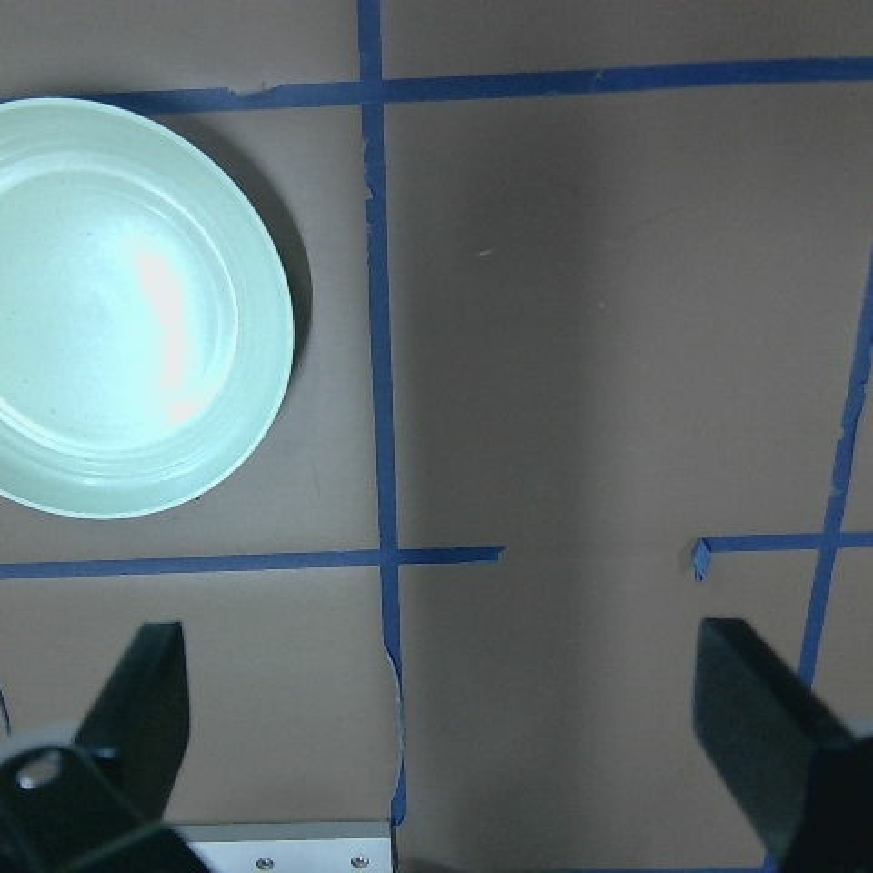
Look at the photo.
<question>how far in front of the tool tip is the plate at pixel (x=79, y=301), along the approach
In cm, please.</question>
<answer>25.7cm</answer>
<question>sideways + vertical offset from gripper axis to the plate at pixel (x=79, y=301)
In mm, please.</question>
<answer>159mm left, 50mm up</answer>
